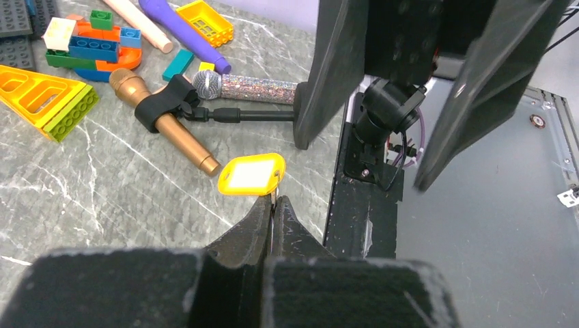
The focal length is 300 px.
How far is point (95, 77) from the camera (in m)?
0.483
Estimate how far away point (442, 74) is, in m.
0.170
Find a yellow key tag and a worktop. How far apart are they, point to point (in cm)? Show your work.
Yellow key tag: at (251, 174), depth: about 14.4 cm
Worktop: at (82, 184), depth: about 41.6 cm
Gap across the image: about 27.6 cm
Depth gap = 41.6 - 14.4 = 27.2 cm
Straight-line distance = sqrt(gap across the image^2 + depth gap^2) = sqrt(27.6^2 + 27.2^2) = 38.8 cm
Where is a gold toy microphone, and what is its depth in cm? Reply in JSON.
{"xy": [164, 123], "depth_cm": 45.0}
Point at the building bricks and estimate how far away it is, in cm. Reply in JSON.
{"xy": [89, 47], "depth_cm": 45.8}
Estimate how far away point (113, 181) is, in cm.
42.8
